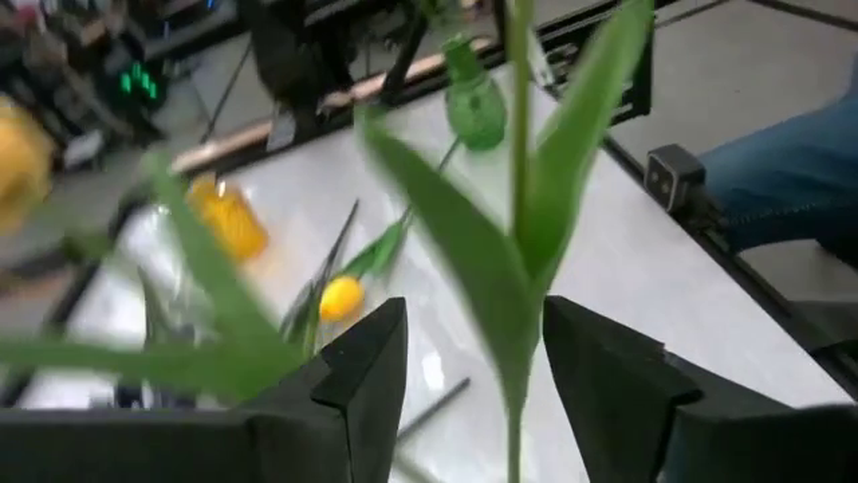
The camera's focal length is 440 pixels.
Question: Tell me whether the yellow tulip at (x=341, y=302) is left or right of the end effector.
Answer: left

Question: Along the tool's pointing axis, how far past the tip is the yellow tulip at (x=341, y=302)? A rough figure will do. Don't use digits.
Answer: two hundred seventy-one millimetres

